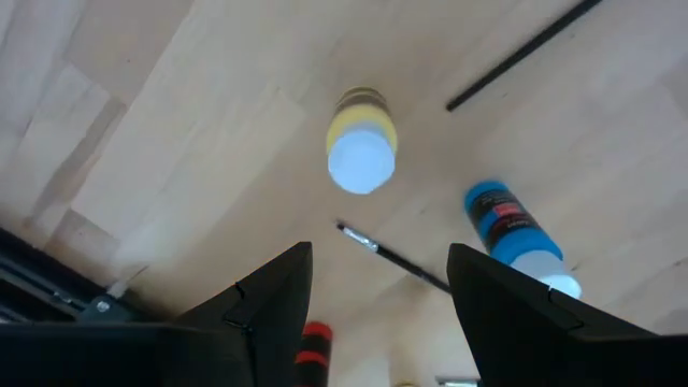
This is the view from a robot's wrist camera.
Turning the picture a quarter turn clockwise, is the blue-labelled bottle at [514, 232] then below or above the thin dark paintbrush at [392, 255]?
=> below
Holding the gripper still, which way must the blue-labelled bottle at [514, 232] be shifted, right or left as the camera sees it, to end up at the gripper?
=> left
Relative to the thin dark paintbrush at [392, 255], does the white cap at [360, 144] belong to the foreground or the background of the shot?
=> the foreground
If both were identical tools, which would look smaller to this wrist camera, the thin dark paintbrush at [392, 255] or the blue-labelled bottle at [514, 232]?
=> the thin dark paintbrush
